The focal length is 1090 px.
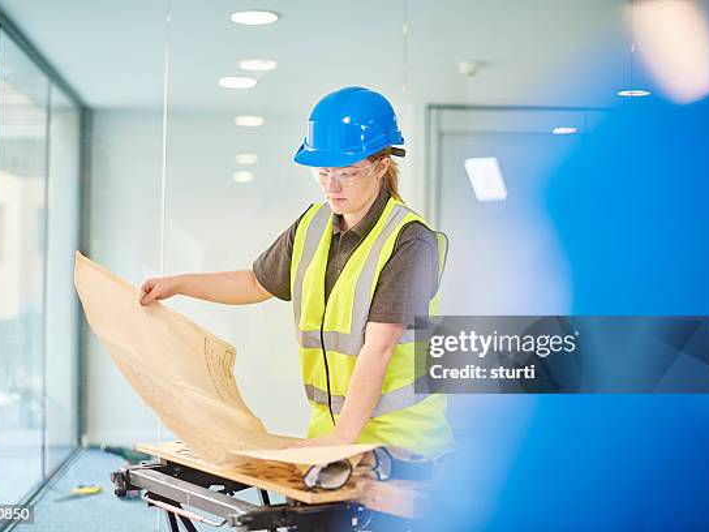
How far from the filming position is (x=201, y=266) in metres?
3.23

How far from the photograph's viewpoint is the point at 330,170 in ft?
7.65

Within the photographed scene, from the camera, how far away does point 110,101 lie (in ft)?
10.7

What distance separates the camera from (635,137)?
124 inches

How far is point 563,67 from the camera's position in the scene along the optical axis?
125 inches

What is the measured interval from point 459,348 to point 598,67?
3.01 feet

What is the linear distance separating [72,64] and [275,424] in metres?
1.23

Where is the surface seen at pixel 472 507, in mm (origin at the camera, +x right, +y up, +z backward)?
(334, -684, -3094)

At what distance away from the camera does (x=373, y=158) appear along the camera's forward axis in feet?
7.71

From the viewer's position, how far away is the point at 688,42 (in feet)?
10.5

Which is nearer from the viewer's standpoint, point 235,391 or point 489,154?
point 235,391

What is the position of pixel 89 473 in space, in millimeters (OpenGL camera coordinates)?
(-810, -635, -3325)

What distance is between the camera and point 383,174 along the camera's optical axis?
2.39m

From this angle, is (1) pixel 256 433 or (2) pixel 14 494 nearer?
(1) pixel 256 433

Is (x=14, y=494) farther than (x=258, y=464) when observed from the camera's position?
Yes

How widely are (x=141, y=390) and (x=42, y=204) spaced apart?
1449 millimetres

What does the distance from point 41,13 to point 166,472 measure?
159 centimetres

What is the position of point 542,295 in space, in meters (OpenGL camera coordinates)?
(0.54, -0.08, -3.13)

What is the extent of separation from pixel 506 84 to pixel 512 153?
0.20 meters

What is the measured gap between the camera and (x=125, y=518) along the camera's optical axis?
3286 millimetres

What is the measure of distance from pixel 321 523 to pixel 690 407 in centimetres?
165
